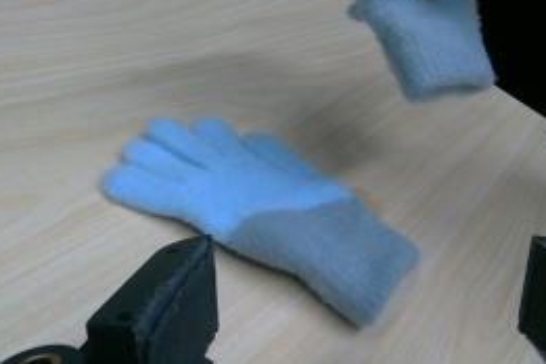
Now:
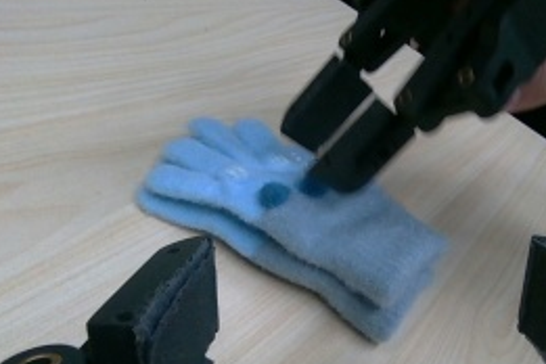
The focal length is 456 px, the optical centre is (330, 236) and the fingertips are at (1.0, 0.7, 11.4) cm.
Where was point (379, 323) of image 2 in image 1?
[363, 306]
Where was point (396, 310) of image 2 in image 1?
[380, 292]
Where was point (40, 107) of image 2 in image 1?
out of view
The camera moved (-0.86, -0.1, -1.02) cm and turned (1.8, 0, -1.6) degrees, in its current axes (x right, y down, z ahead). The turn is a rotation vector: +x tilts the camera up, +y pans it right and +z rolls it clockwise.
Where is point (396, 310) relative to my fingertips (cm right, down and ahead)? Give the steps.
In image 1: (380, 292)
Lens distortion: small
With the camera's turn undone = (380, 292) rotated by (-1.8, 0, 1.6) degrees = (378, 308)
Parallax in x = 378 - 396 = -18 px
Pixels from centre = 378 - 330 = 48 px
Depth = (focal length * move right - pixels from centre * move ahead) / parallax = (456 * (-0.86) - 48 * (-1.02)) / (-18) = (-392.16 - (-48.96)) / (-18) = -343.2 / (-18) = 19.1 cm
Right of the camera = (x - centre x) * depth / focal length = (396 - 330) * 19.1 / 456 = 2.8 cm
Down from the camera = (y - centre y) * depth / focal length = (310 - 236) * 19.1 / 456 = 3.1 cm
Offset = (right, down, depth) - fingertips = (2.8, 3.1, 19.1) - (1.0, 0.7, 11.4) = (1.8, 2.4, 7.7) cm
If I closed now, would that point be between the fingertips? no
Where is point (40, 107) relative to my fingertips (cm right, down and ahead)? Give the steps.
In image 1: out of view, so can't triangulate
Depth ~ 21.0 cm
Right of the camera ~ -13.5 cm
Down from the camera ~ -6.0 cm
Offset = (right, down, depth) - fingertips = (-13.5, -6.0, 21.0) - (1.0, 0.7, 11.4) = (-14.5, -6.7, 9.6) cm
If I closed now, would that point be between the fingertips? no
